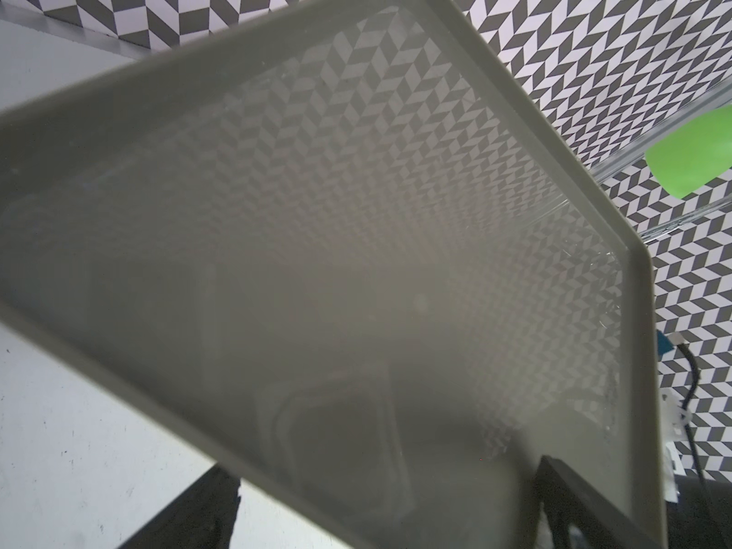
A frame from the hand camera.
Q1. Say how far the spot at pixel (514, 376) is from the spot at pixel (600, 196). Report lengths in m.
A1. 0.120 m.

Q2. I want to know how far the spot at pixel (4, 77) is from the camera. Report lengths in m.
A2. 0.250 m.

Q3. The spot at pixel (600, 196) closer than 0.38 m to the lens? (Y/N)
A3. Y.

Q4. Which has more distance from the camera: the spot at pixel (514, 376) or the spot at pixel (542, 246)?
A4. The spot at pixel (542, 246).

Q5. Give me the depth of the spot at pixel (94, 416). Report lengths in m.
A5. 0.205 m.

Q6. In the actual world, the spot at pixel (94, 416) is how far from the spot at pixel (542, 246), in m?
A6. 0.293 m.

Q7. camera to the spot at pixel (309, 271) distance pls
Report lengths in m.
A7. 0.089 m.

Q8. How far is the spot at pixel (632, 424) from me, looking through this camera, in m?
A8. 0.132 m.

